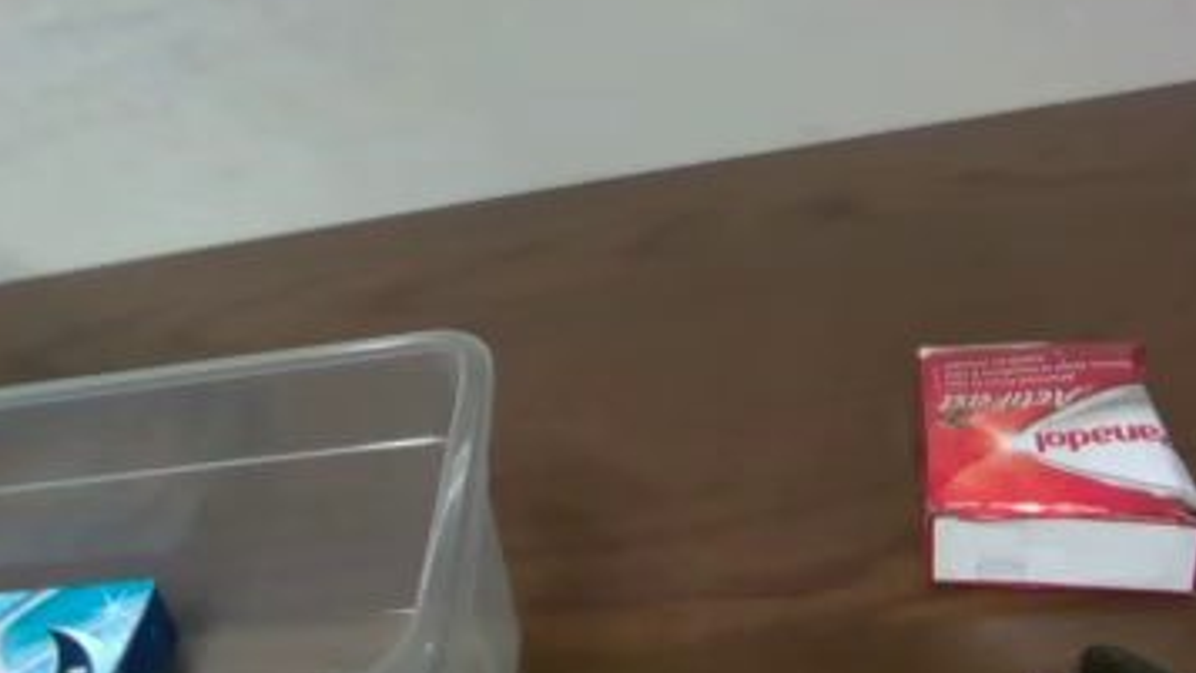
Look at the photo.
Q1. Which way should the camera pan to bring the red-and-white box at <1060, 497> to the centre of the view, right or left?
A1. right

Q2. If the red-and-white box at <1060, 497> were dragged vertically to the bottom of the photo, would the bottom-right quarter contain it?
A2. yes

